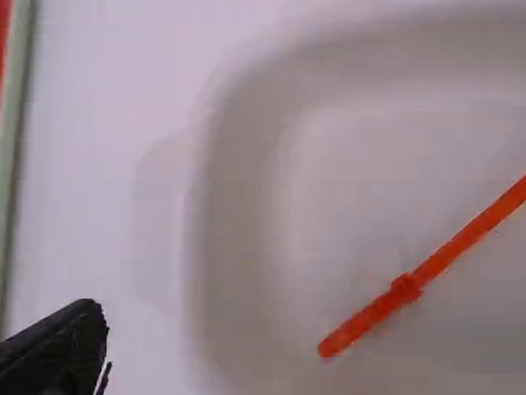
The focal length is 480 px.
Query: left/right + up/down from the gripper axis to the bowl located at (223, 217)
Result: 50mm left, then 47mm down
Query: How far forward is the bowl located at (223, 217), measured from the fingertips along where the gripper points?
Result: about 107mm
